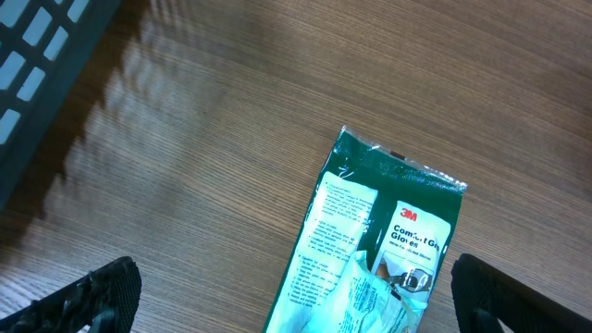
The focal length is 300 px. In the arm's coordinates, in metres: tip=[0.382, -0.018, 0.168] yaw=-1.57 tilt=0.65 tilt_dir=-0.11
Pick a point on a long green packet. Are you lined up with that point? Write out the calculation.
Long green packet: at (385, 203)
Spot straight below the gripper: (277, 242)
Gap right in the image ≈ 0.096 m
Gap up in the image ≈ 0.035 m
Image right, in the arm's axes = (cos(yaw), sin(yaw)) = (cos(-1.57), sin(-1.57)) = (0.001, -1.000)
Image up, in the arm's axes = (-sin(yaw), cos(yaw)) = (1.000, 0.001)
Move = gap right × image right + gap up × image up = 0.096 × (0.001, -1.000) + 0.035 × (1.000, 0.001) = (0.035, -0.096) m
Goal = tip + move = (0.382, -0.018) + (0.035, -0.096) = (0.417, -0.114) m
Distance to move = √(0.035² + (-0.096)²) = 0.102 m
Lined up (within 0.02 m)? 0.102 ≥ 0.02, so no
